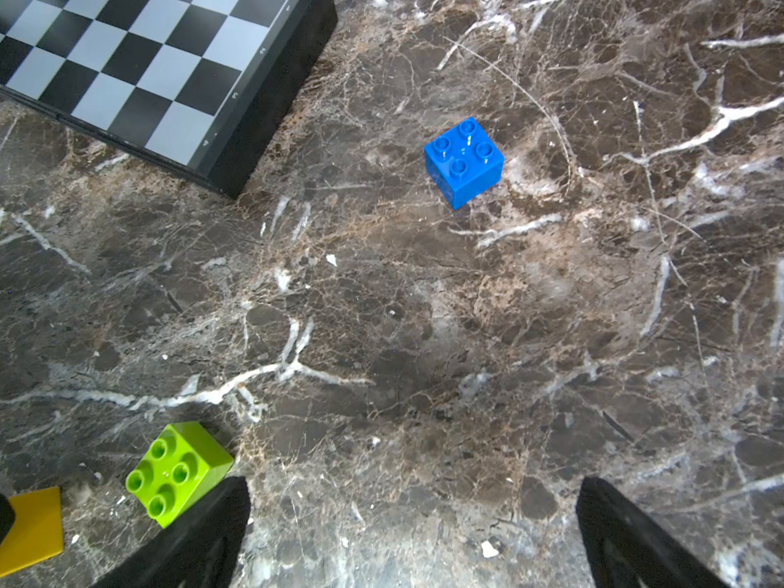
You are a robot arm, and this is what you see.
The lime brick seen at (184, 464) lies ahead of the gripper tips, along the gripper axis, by 4.2 centimetres.
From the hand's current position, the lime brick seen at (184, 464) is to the left.
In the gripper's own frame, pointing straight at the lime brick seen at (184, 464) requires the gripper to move down.
